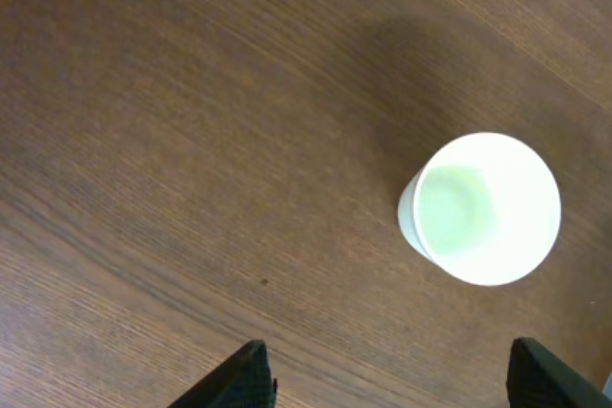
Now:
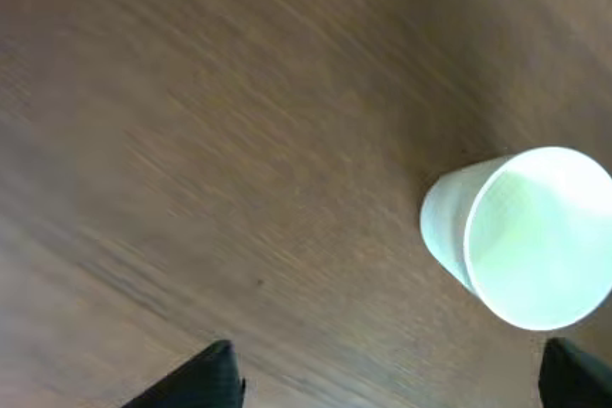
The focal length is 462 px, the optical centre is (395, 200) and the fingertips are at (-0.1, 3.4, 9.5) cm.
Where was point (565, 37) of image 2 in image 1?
[510, 52]
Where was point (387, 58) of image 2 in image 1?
[356, 87]
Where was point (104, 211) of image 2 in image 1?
[136, 231]
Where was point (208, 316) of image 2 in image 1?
[224, 312]
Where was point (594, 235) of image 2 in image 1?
[535, 207]
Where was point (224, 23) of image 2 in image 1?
[222, 75]
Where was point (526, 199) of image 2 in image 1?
[482, 186]
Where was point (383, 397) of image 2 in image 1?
[383, 379]
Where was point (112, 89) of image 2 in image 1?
[138, 135]
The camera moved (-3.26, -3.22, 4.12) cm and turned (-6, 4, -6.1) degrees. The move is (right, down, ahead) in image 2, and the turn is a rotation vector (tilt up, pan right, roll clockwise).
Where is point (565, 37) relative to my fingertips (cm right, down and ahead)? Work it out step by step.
In image 1: (510, 52)
Lens distortion: small
Without the rotation = (510, 52) rotated by (6, -4, 6.1) degrees = (498, 12)
Shift in x = 498 - 565 = -67 px
Pixels from centre = 498 - 395 = 103 px
Depth = (focal length * move right - pixels from centre * move ahead) / shift = (462 * (-3.26) - 103 * 4.12) / (-67) = (-1506.12 - 424.36) / (-67) = -1930.48 / (-67) = 28.8 cm
Right of the camera ~ 10.7 cm
Down from the camera ~ -10.3 cm
Offset = (right, down, depth) - fingertips = (10.7, -10.3, 28.8) - (-0.1, 3.4, 9.5) = (10.8, -13.7, 19.3) cm
Between the fingers? no
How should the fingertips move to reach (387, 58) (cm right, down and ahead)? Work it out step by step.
In image 1: (356, 87)
Lens distortion: small
Without the rotation = (356, 87) rotated by (6, -4, 6.1) degrees = (337, 28)
Shift in x = 337 - 387 = -50 px
Pixels from centre = 337 - 395 = -58 px
Depth = (focal length * move right - pixels from centre * move ahead) / shift = (462 * (-3.26) - (-58) * 4.12) / (-50) = (-1506.12 - (-238.96)) / (-50) = -1267.16 / (-50) = 25.3 cm
Right of the camera = (x - centre x) * depth / focal length = (387 - 395) * 25.3 / 462 = -0.4 cm
Down from the camera = (y - centre y) * depth / focal length = (58 - 200) * 25.3 / 462 = -7.8 cm
Offset = (right, down, depth) - fingertips = (-0.4, -7.8, 25.3) - (-0.1, 3.4, 9.5) = (-0.3, -11.2, 15.8) cm
Between the fingers? no
